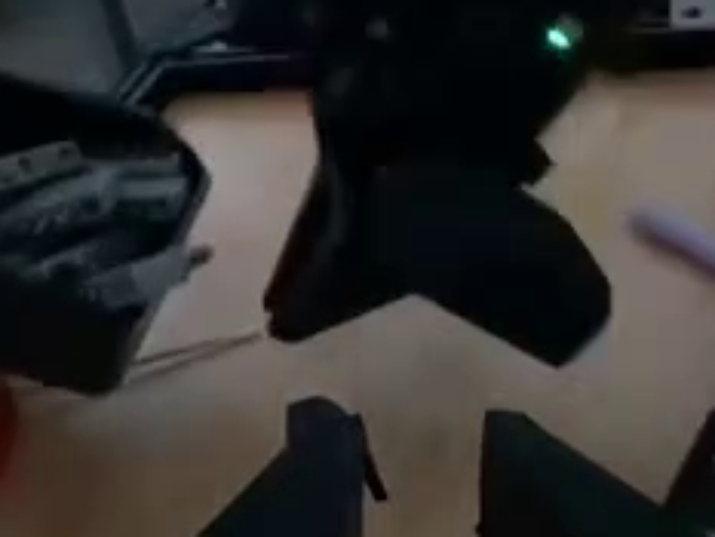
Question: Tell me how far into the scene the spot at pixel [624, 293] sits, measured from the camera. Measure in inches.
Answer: 14.9 inches

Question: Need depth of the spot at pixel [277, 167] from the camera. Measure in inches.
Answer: 20.1 inches

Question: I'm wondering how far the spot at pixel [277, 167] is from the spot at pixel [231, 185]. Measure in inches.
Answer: 1.0 inches

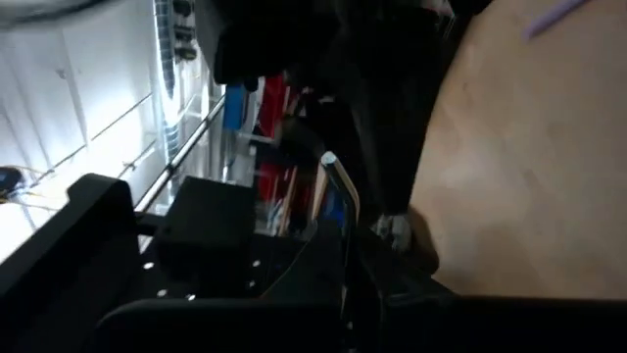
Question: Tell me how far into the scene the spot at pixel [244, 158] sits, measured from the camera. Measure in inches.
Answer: 177.8 inches

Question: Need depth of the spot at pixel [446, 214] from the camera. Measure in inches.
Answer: 15.3 inches

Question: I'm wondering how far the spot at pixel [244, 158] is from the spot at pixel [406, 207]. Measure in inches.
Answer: 177.4 inches

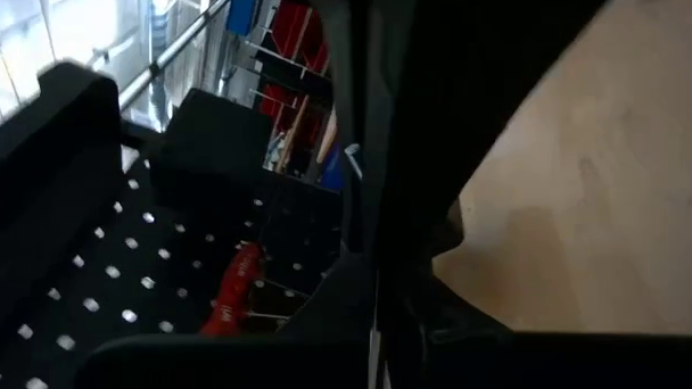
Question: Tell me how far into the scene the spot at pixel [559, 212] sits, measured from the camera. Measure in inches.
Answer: 11.3 inches

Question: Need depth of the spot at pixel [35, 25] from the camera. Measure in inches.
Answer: 116.8 inches

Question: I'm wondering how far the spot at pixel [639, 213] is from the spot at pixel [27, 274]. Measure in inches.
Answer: 18.1 inches

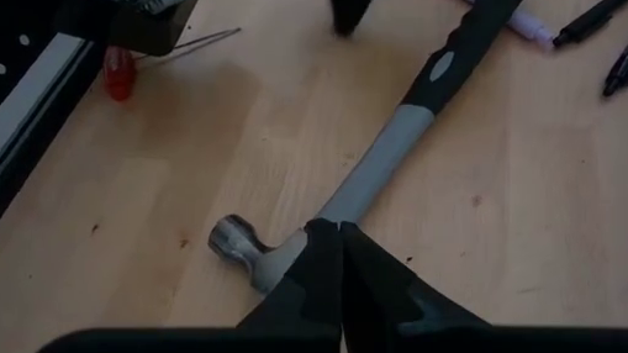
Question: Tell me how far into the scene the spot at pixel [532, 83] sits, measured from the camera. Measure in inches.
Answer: 10.1 inches

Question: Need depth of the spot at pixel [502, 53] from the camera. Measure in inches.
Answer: 10.8 inches

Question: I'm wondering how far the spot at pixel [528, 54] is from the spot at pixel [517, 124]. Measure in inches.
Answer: 2.3 inches

